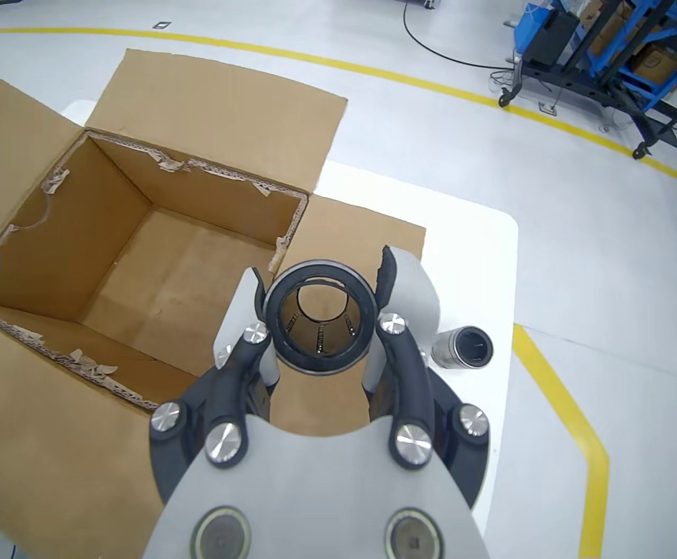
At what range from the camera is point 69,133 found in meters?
0.274

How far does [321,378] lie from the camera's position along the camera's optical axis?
193 mm

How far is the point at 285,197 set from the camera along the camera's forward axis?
0.271m

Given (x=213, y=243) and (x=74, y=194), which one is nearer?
(x=74, y=194)

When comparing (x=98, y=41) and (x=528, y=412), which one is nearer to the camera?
(x=528, y=412)

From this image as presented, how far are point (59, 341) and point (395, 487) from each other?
0.334 meters

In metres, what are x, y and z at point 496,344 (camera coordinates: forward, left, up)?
(0.367, -0.252, -0.111)

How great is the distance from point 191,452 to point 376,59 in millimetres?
2254

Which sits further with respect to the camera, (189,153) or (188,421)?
(189,153)

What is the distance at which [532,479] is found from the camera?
2.556 feet

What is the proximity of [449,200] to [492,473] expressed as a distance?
1.383 ft

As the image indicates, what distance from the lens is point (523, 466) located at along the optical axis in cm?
79.7

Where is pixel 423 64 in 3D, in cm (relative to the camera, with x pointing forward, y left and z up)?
(167.5, -66.8, 144.6)

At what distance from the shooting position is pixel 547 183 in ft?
4.231

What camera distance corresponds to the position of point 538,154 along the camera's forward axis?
137.2 centimetres

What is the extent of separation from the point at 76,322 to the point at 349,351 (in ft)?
1.470

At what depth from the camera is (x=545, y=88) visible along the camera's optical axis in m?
1.635
